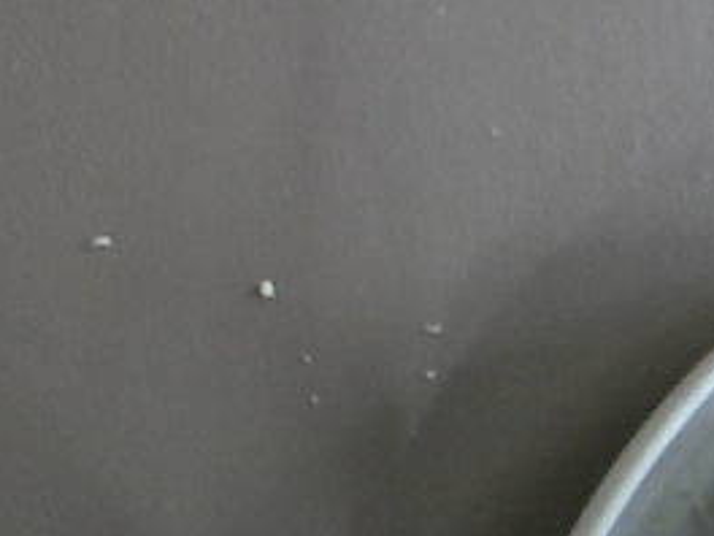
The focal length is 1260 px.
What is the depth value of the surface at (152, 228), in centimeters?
17.0cm
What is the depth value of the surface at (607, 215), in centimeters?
18.5cm
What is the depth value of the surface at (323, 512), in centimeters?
17.9cm
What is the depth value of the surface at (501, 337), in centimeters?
18.3cm
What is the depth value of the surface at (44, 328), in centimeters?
16.8cm
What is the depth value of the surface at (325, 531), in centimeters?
17.9cm
